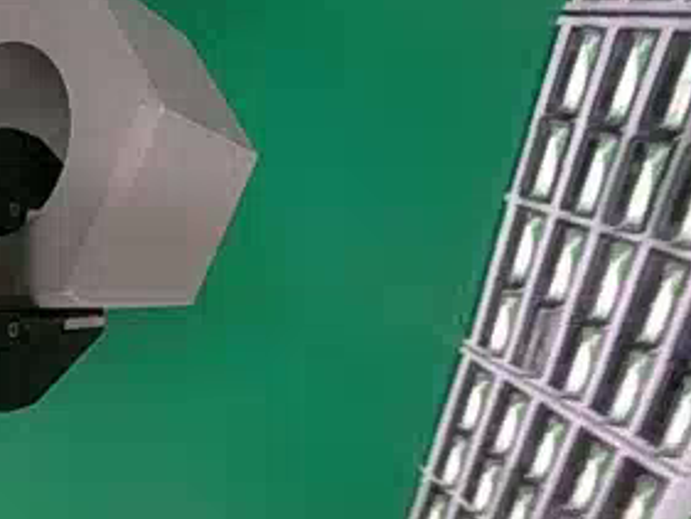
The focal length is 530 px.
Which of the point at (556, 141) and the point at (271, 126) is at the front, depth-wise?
The point at (271, 126).

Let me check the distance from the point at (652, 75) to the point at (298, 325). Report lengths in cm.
About 34.0cm.

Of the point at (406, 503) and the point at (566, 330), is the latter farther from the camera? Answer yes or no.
No.

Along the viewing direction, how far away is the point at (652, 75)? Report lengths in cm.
About 42.8cm.

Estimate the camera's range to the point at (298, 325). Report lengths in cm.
About 42.1cm.

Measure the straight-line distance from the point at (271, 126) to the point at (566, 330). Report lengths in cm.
About 32.6cm.

